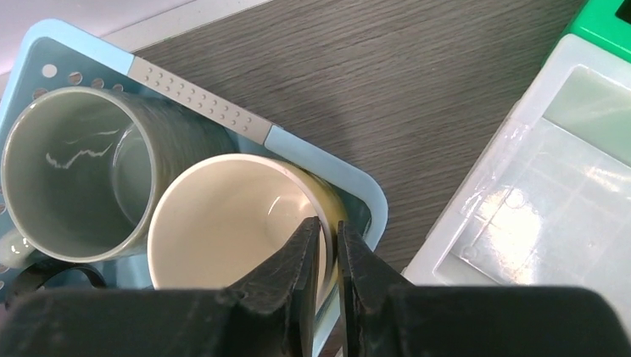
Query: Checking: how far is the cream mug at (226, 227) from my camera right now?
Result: 7.0 inches
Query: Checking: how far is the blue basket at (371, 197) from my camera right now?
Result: 6.2 inches
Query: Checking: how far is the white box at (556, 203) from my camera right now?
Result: 8.2 inches
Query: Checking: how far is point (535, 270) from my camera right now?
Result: 8.4 inches
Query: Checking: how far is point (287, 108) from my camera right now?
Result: 9.9 inches
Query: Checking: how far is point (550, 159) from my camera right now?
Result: 8.2 inches
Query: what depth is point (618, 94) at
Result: 5.5 inches
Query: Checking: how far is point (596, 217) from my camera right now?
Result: 8.0 inches
